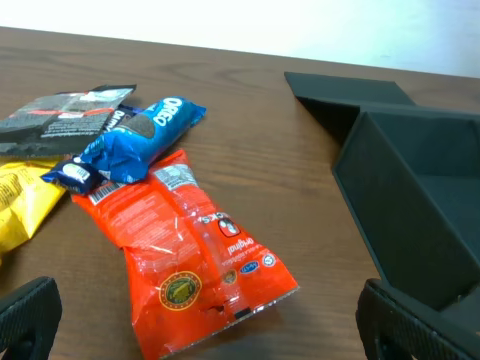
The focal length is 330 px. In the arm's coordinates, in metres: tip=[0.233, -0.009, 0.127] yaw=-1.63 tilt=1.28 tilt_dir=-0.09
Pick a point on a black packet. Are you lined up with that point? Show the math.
Black packet: at (58, 123)
Where the gripper would land if lowered vertically: below the picture
Error right in the picture ≈ -0.127 m
Error up in the picture ≈ 0.205 m
Picture right, in the arm's axes = (cos(yaw), sin(yaw)) = (cos(-1.63), sin(-1.63)) = (-0.059, -0.998)
Picture up, in the arm's axes = (-sin(yaw), cos(yaw)) = (0.998, -0.059)
Move = error right × picture right + error up × picture up = -0.127 × (-0.059, -0.998) + 0.205 × (0.998, -0.059) = (0.212, 0.115) m
Goal = tip + move = (0.233, -0.009) + (0.212, 0.115) = (0.445, 0.106) m
Length of the move = √(0.212² + 0.115²) = 0.241 m
Lined up (within 0.02 m)? 0.241 ≥ 0.02, so no
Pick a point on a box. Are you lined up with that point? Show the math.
Box: at (429, 168)
Where the gripper would land if lowered vertically: below the picture
Error right in the picture ≈ 0.271 m
Error up in the picture ≈ 0.235 m
Picture right, in the arm's axes = (cos(yaw), sin(yaw)) = (cos(-1.63), sin(-1.63)) = (-0.059, -0.998)
Picture up, in the arm's axes = (-sin(yaw), cos(yaw)) = (0.998, -0.059)
Move = error right × picture right + error up × picture up = 0.271 × (-0.059, -0.998) + 0.235 × (0.998, -0.059) = (0.219, -0.284) m
Goal = tip + move = (0.233, -0.009) + (0.219, -0.284) = (0.452, -0.293) m
Length of the move = √(0.219² + (-0.284)²) = 0.359 m
Lined up (within 0.02 m)? 0.359 ≥ 0.02, so no
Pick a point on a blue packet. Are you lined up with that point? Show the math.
Blue packet: at (127, 148)
Where the gripper would land if lowered vertically: below the picture
Error right in the picture ≈ -0.054 m
Error up in the picture ≈ 0.154 m
Picture right, in the arm's axes = (cos(yaw), sin(yaw)) = (cos(-1.63), sin(-1.63)) = (-0.059, -0.998)
Picture up, in the arm's axes = (-sin(yaw), cos(yaw)) = (0.998, -0.059)
Move = error right × picture right + error up × picture up = -0.054 × (-0.059, -0.998) + 0.154 × (0.998, -0.059) = (0.157, 0.045) m
Goal = tip + move = (0.233, -0.009) + (0.157, 0.045) = (0.390, 0.036) m
Length of the move = √(0.157² + 0.045²) = 0.163 m
Lined up (within 0.02 m)? 0.163 ≥ 0.02, so no
